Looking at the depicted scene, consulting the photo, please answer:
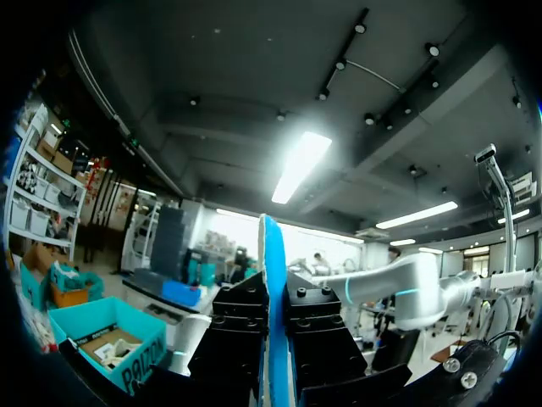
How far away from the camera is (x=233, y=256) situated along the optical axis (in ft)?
14.106

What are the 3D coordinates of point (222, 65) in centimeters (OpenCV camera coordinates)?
(-61.4, -162.2, 148.9)

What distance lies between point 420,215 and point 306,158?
2548 mm

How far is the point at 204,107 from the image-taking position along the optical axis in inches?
85.80

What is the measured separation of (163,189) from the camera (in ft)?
13.273

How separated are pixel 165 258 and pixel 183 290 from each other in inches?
19.01

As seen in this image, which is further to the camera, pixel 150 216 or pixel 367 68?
pixel 150 216

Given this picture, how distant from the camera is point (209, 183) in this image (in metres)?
4.527

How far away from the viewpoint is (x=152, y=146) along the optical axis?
2.455 metres

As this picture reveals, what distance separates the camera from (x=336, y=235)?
4.737 meters

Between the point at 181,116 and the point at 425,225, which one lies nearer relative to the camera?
the point at 181,116

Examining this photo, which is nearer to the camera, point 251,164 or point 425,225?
point 251,164

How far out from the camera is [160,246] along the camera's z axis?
1.538 m

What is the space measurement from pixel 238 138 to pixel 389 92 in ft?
6.910

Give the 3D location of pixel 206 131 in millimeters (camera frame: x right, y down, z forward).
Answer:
(-1063, -1162, 2398)

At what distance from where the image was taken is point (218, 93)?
6.306 feet

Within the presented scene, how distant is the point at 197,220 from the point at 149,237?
1438mm
